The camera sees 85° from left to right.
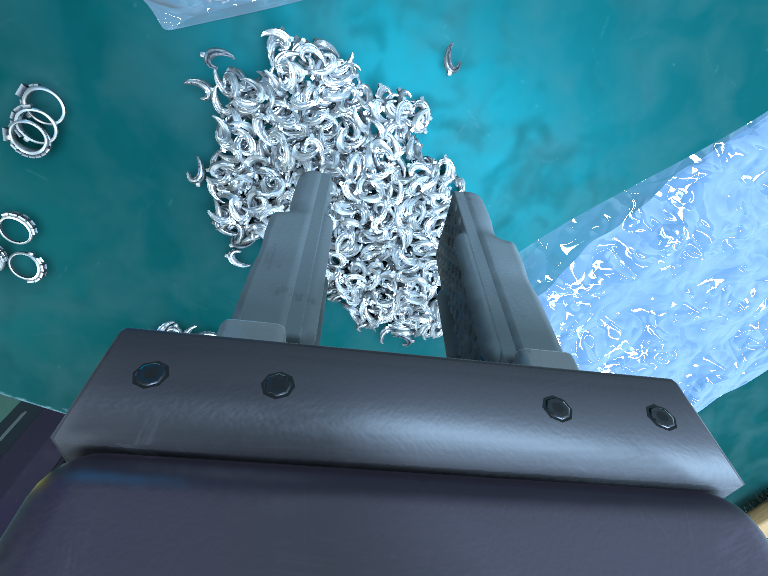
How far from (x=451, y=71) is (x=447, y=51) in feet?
0.038

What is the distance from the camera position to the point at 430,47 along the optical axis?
0.261 m

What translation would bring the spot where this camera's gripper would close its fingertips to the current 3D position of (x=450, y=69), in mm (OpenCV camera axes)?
(41, -112, 112)

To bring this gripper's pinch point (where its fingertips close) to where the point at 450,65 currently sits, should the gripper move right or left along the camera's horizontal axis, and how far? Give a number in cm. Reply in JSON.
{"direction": "right", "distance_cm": 4.1}

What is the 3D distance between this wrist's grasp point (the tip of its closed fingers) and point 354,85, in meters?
0.146

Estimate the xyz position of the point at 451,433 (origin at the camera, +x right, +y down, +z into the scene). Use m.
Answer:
(0.010, 0.021, 0.060)

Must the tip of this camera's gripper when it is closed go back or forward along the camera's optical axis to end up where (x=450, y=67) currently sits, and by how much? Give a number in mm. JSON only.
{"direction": "forward", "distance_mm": 113}

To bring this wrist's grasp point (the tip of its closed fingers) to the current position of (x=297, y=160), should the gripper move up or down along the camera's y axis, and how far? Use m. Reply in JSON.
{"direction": "up", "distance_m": 0.054}

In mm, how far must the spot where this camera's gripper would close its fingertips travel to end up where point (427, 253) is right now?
153

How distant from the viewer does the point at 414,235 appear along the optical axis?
0.295 metres

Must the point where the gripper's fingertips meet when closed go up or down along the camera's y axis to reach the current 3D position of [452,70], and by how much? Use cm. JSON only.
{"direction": "up", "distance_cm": 11.1}

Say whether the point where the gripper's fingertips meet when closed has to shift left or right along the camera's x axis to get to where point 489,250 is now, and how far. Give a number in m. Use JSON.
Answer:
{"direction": "right", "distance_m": 0.028}

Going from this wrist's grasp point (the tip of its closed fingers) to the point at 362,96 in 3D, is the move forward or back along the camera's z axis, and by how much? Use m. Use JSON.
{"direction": "forward", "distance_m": 0.112}

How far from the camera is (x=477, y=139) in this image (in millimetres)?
289

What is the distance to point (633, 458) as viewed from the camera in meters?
0.061

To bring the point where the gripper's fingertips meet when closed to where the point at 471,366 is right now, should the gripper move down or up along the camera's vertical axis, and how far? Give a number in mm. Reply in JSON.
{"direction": "down", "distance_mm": 39}

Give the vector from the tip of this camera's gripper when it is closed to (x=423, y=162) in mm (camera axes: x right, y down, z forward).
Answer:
(25, -59, 132)

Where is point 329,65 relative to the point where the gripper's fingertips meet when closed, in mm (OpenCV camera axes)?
(-33, -103, 92)
